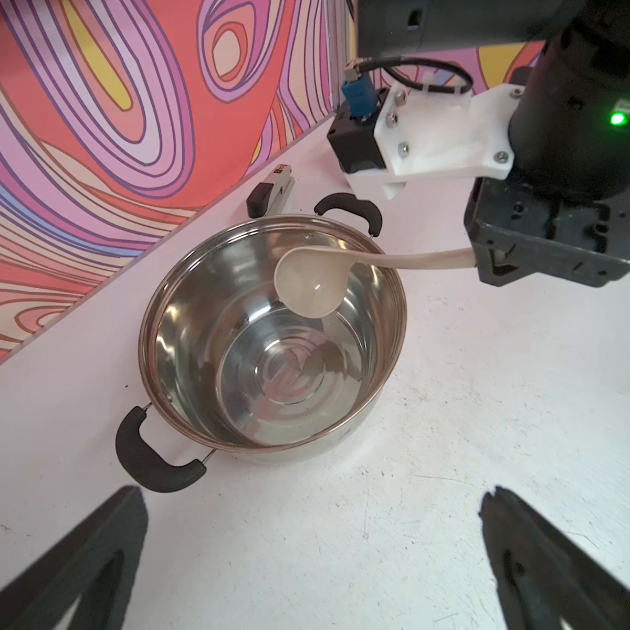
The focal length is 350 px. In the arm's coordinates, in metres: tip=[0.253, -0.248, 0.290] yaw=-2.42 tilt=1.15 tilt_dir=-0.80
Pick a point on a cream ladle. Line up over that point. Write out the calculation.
Cream ladle: at (311, 281)
Where the gripper would land: (349, 582)
Error right in the image ≈ -0.023 m
Error up in the image ≈ 0.242 m
Image right, in the arm's axes = (cos(yaw), sin(yaw)) = (cos(-2.42), sin(-2.42)) = (-0.751, -0.661)
Image up, in the arm's axes = (-sin(yaw), cos(yaw)) = (0.661, -0.751)
Move = error right × image right + error up × image up = -0.023 × (-0.751, -0.661) + 0.242 × (0.661, -0.751) = (0.177, -0.167) m
New position = tip + move = (0.253, -0.248) + (0.177, -0.167) = (0.430, -0.415) m
Length of the move = √(0.177² + (-0.167)²) = 0.243 m
Lined up before the move (within 0.02 m)? 0.243 ≥ 0.02, so no
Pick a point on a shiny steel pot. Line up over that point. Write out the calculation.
Shiny steel pot: at (191, 327)
Where the gripper would land: (349, 582)
Error right in the image ≈ -0.163 m
Error up in the image ≈ 0.217 m
Image right, in the arm's axes = (cos(yaw), sin(yaw)) = (cos(-2.42), sin(-2.42)) = (-0.751, -0.661)
Image up, in the arm's axes = (-sin(yaw), cos(yaw)) = (0.661, -0.751)
Move = error right × image right + error up × image up = -0.163 × (-0.751, -0.661) + 0.217 × (0.661, -0.751) = (0.266, -0.055) m
New position = tip + move = (0.253, -0.248) + (0.266, -0.055) = (0.519, -0.303) m
Length of the move = √(0.266² + (-0.055)²) = 0.272 m
Lined up before the move (within 0.02 m)? 0.272 ≥ 0.02, so no
